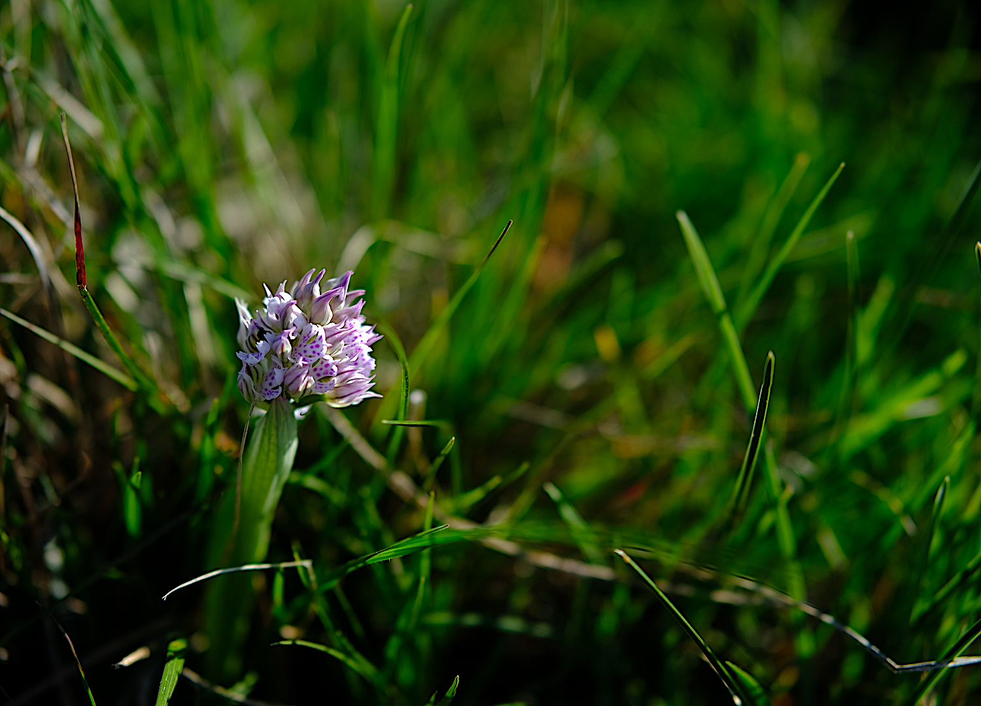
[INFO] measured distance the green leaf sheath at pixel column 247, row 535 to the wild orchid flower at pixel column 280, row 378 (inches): 2
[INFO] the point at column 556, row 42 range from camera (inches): 10
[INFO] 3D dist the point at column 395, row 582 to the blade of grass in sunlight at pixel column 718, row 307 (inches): 4
